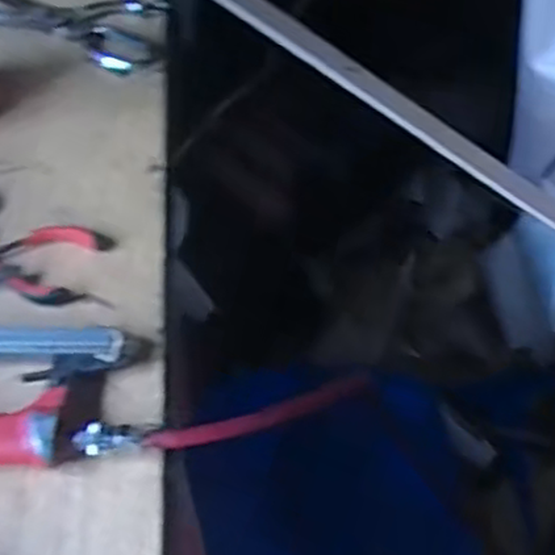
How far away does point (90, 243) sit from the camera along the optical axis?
696 mm

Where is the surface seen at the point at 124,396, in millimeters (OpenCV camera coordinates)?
(-117, 91, 615)

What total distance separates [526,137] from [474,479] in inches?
21.17

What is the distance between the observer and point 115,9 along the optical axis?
86.8cm

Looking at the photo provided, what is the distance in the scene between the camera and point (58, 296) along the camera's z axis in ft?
2.15

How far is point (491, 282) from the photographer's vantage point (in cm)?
142.2

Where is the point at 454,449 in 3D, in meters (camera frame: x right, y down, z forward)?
(0.277, 0.270, 1.260)

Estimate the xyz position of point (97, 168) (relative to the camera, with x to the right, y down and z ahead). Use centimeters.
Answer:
(-16.1, -9.6, 73.4)

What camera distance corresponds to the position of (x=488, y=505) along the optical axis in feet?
4.20

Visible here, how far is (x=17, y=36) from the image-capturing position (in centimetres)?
85.6

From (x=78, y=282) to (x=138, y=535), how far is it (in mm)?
227

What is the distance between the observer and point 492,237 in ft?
4.67

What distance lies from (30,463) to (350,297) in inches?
37.18

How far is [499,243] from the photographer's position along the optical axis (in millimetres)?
1419

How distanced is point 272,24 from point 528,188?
36.5 centimetres

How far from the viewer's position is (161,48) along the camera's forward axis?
81.7 cm

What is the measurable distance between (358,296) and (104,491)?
932 mm
